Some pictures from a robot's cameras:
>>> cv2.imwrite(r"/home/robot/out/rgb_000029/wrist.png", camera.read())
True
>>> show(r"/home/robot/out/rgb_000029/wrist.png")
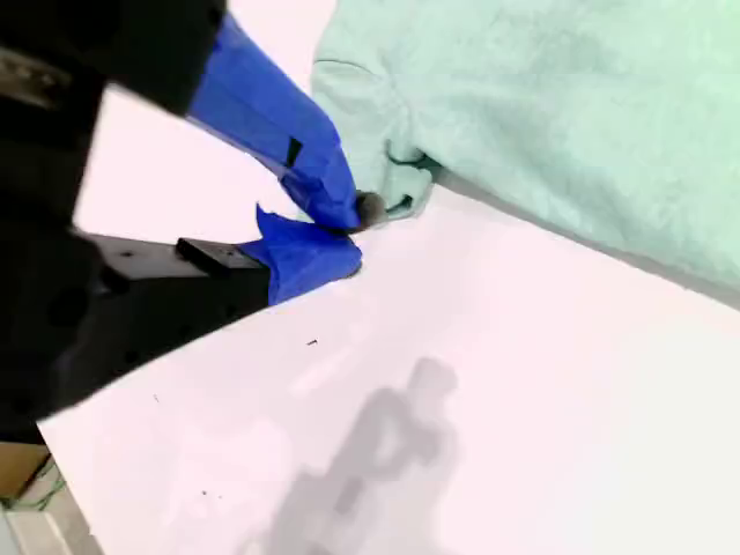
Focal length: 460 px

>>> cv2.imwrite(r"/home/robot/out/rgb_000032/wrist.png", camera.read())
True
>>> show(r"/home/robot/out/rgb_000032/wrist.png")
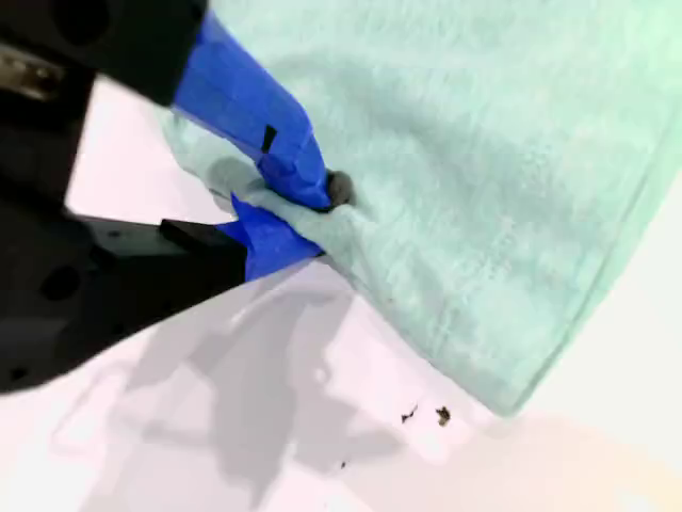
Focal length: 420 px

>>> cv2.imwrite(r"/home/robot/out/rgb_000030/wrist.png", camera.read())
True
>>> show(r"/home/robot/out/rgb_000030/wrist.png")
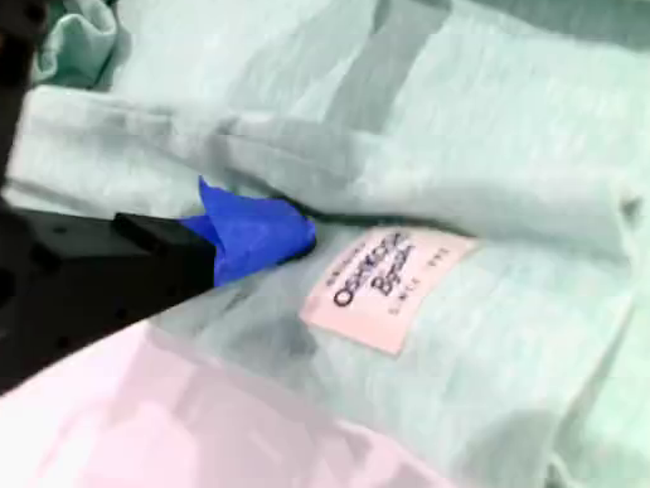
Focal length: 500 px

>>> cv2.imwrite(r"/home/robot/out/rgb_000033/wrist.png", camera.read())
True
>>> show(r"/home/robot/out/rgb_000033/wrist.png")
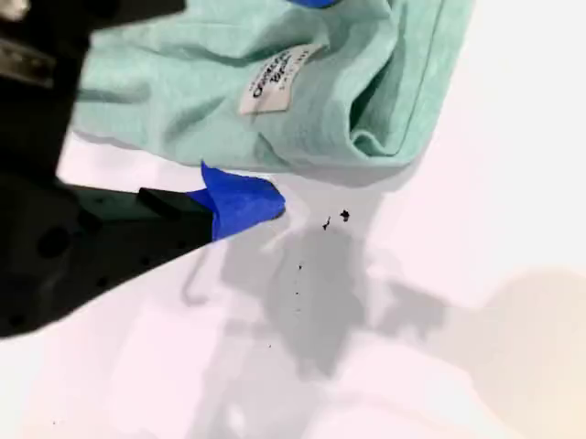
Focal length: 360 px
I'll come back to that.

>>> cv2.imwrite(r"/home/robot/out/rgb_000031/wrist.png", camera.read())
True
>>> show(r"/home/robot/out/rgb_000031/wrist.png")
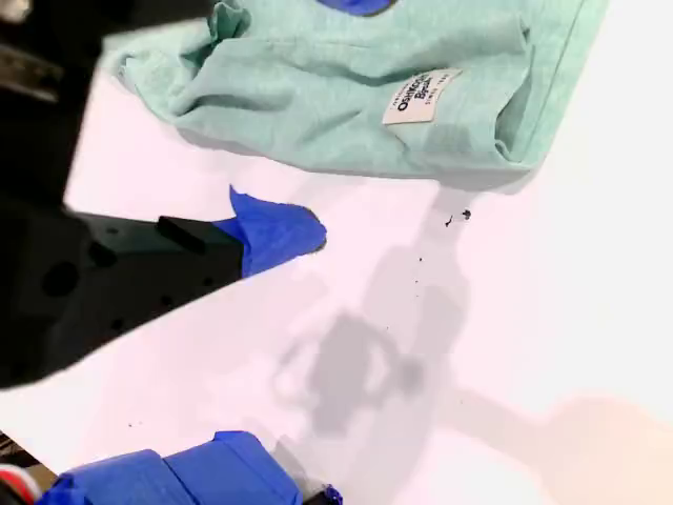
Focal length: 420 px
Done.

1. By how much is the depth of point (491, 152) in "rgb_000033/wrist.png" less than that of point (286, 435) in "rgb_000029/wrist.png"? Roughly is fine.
10cm.
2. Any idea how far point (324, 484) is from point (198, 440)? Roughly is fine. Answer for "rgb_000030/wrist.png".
4cm.
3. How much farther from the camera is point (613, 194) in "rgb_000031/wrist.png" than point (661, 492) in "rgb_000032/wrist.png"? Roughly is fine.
6cm.
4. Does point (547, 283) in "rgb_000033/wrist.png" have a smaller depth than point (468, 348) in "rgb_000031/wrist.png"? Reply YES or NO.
YES.
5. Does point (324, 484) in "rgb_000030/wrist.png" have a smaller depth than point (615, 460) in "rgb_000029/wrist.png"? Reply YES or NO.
YES.
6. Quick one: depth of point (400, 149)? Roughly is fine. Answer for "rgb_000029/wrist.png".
19cm.
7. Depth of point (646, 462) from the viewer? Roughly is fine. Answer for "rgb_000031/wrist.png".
12cm.
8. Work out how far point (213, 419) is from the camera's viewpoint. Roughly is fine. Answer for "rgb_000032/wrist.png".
11cm.
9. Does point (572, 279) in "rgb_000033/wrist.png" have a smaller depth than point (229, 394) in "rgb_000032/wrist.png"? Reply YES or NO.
YES.
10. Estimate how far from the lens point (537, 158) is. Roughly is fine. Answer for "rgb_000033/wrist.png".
9cm.
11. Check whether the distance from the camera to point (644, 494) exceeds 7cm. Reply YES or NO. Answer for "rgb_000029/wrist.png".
YES.
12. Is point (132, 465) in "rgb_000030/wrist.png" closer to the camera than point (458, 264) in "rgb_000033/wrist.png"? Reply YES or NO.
NO.
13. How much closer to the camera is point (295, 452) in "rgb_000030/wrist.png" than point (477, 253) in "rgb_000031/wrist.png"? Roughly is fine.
4cm.
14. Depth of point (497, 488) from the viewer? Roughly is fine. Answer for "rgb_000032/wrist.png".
8cm.
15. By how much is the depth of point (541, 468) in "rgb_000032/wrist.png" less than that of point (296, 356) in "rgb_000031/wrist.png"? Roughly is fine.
12cm.
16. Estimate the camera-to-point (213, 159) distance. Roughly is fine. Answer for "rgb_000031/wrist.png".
24cm.
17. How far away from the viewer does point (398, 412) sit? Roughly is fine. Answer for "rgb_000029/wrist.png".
17cm.
